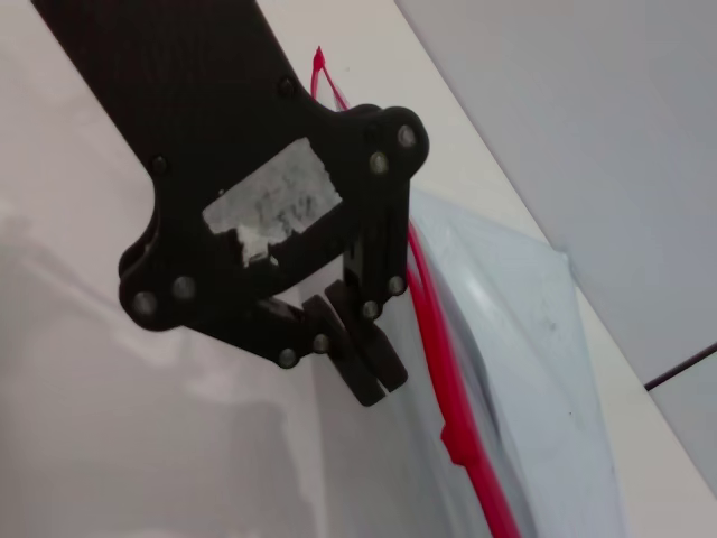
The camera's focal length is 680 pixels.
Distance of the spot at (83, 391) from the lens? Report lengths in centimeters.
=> The depth is 25.1 cm.
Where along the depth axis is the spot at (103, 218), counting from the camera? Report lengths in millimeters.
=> 297 mm from the camera.
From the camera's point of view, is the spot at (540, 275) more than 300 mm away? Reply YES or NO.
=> YES.
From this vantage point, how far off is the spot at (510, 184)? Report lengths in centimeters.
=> I'd estimate 45.6 cm.
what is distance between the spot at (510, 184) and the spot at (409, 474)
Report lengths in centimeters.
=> Just about 23.2 cm.
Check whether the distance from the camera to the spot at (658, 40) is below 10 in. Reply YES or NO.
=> NO.
